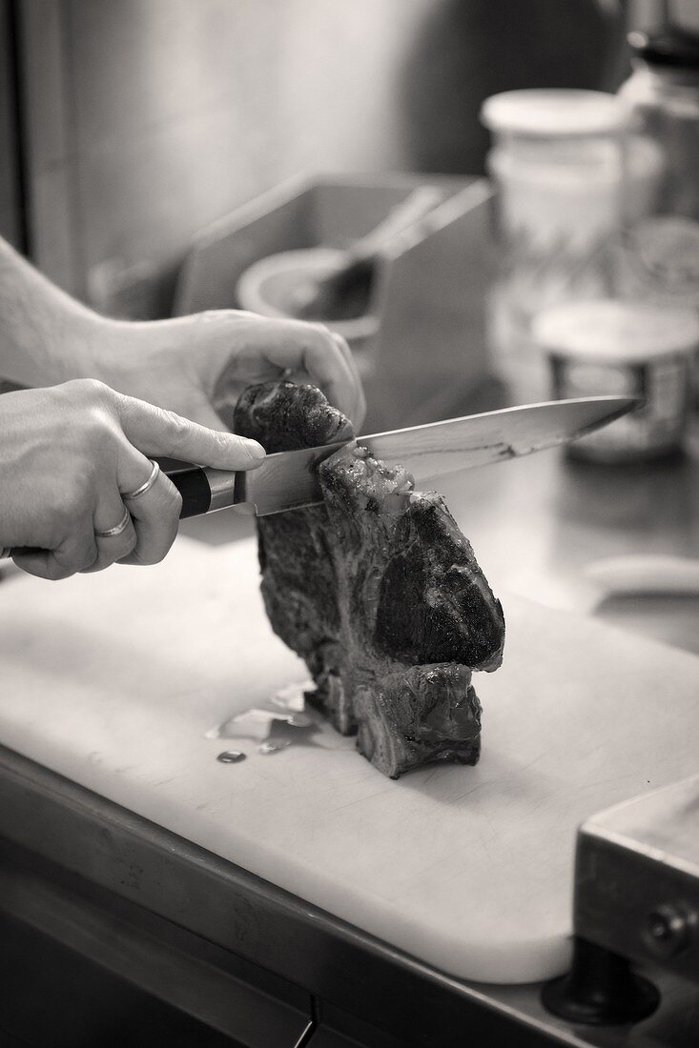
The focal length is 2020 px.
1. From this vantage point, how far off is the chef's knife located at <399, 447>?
102.2 centimetres
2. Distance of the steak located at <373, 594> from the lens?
97.2 centimetres
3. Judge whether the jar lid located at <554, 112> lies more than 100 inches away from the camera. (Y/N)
N
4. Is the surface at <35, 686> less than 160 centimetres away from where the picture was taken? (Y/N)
Y
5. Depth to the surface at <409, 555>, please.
95.5 centimetres
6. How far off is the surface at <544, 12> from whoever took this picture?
175.3 centimetres
